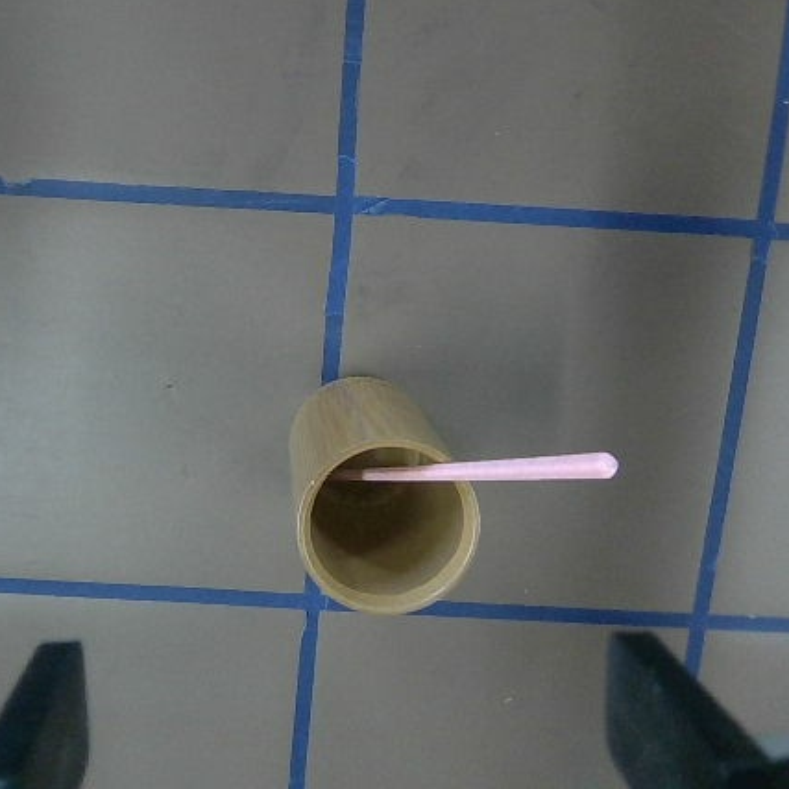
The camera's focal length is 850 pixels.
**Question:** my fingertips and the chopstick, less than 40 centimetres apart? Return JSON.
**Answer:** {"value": true}

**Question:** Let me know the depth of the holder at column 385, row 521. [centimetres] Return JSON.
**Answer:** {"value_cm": 46.7}

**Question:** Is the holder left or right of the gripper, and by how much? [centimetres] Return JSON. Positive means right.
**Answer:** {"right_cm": 4.6}

